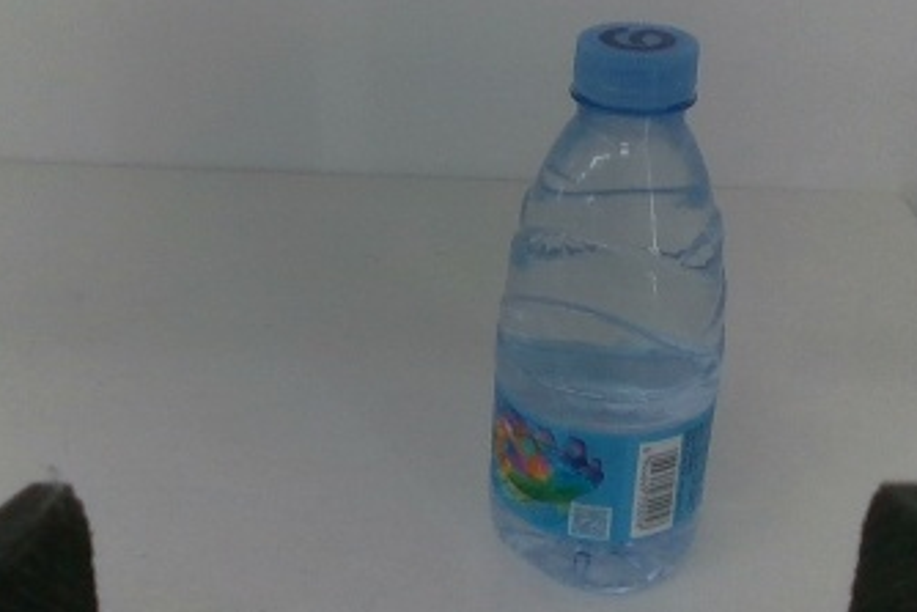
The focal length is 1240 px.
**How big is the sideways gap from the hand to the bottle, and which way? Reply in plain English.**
49 mm right.

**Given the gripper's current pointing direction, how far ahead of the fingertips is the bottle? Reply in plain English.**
That'd be 214 mm.

